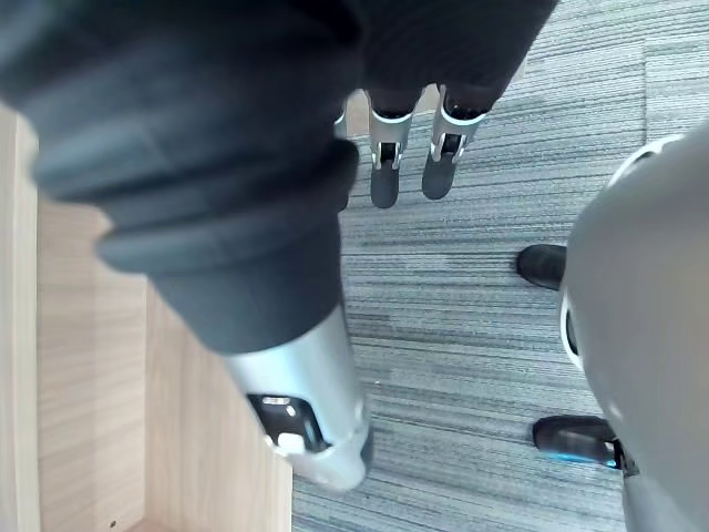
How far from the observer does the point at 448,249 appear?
599mm

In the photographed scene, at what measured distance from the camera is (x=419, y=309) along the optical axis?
618mm

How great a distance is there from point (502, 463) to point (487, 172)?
1.617 ft

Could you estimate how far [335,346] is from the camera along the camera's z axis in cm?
8.0

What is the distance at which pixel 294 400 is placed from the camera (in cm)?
8.1

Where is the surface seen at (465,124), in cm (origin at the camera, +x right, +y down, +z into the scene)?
(4.8, -6.1, 13.4)

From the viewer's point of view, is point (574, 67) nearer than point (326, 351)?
No

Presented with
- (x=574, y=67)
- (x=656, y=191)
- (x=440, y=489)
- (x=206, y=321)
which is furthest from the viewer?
(x=440, y=489)

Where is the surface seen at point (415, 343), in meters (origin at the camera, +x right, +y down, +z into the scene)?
(0.130, 0.120, 0.620)

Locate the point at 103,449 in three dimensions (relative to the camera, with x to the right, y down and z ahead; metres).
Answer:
(-0.494, 0.351, 0.686)

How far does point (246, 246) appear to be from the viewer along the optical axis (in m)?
0.06

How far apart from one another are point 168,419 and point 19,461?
0.49 m

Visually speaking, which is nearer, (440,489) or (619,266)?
(619,266)

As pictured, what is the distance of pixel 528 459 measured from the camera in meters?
0.55

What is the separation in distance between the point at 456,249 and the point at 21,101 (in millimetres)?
599

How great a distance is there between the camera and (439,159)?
177 millimetres

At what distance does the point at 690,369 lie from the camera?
0.258ft

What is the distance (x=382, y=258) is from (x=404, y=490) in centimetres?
43.5

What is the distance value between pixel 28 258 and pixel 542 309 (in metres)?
0.65

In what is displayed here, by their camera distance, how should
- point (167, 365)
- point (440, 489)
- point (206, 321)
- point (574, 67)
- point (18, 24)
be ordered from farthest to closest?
point (167, 365)
point (440, 489)
point (574, 67)
point (206, 321)
point (18, 24)

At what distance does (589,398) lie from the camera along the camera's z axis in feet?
1.71

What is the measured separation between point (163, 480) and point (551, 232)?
0.93 metres
